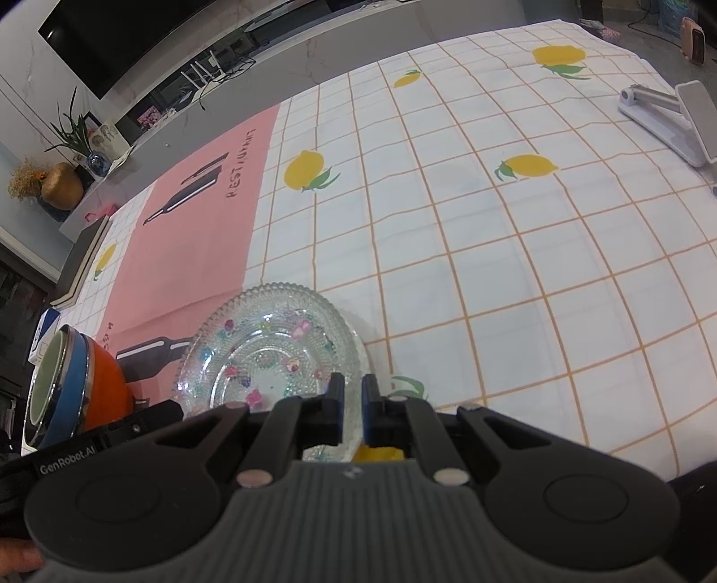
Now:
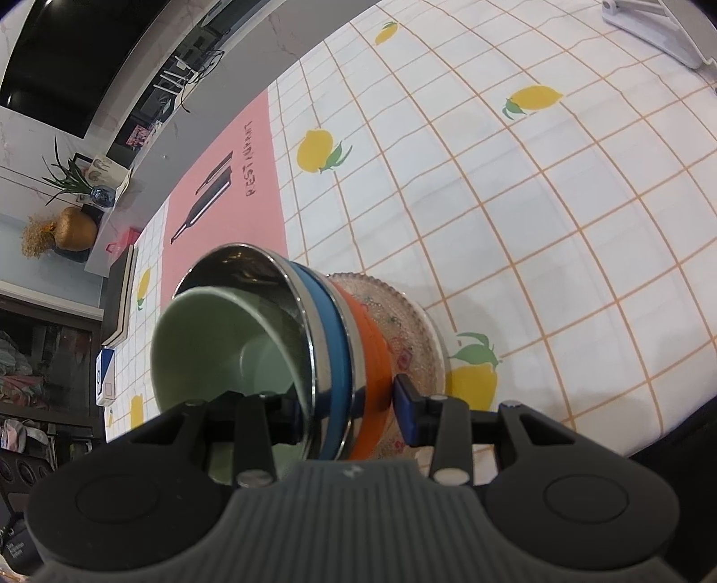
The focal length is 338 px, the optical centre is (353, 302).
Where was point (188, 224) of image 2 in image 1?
[165, 211]
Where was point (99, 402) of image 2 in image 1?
[31, 359]
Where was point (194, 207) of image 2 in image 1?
[175, 196]
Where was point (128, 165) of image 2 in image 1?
[131, 142]
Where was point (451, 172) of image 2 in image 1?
[428, 217]
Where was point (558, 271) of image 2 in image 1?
[513, 333]
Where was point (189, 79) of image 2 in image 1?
[215, 77]
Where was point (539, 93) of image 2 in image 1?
[535, 162]
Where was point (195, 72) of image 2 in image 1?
[223, 72]
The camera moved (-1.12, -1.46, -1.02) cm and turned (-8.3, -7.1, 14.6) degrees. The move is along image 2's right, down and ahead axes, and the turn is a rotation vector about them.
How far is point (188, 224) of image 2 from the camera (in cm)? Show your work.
Same point in image 1: (165, 211)
Lens distortion: too large to triangulate
Estimated depth ≈ 47.7 cm
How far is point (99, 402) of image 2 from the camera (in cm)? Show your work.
Same point in image 1: (31, 359)
Lens distortion: too large to triangulate
Estimated depth ≈ 57.4 cm
